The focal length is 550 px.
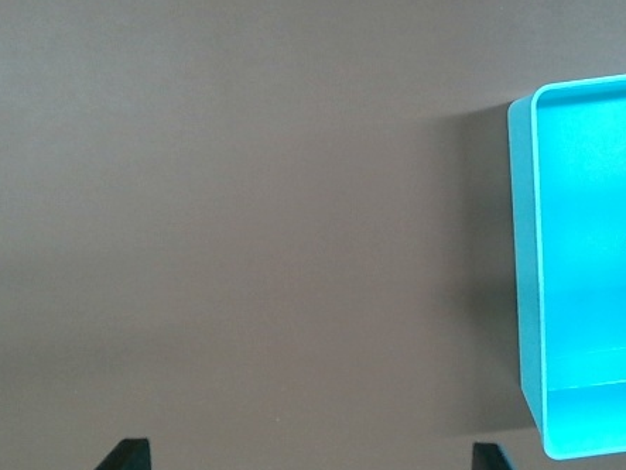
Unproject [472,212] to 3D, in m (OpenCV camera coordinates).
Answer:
(0.155, -0.022, 0.521)

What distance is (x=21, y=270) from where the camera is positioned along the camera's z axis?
1.856ft

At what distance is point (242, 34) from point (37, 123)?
8.31 inches

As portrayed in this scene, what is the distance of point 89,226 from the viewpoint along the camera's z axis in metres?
0.551

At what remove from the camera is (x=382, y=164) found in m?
0.518

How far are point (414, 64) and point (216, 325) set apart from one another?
1.048 ft

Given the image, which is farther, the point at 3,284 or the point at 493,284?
the point at 3,284

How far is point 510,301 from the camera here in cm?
53.6

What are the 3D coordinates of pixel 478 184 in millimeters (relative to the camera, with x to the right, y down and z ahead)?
(158, -49, 515)

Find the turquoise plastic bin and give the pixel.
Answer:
[526,268]

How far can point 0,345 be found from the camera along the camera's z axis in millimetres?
585

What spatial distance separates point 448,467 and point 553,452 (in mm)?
158

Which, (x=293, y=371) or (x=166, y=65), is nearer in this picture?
(x=166, y=65)

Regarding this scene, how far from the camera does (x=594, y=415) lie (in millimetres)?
496

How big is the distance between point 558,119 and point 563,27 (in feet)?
0.264

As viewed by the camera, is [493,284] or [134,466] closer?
[134,466]

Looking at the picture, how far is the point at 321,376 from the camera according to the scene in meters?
0.568

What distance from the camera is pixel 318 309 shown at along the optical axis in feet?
1.812
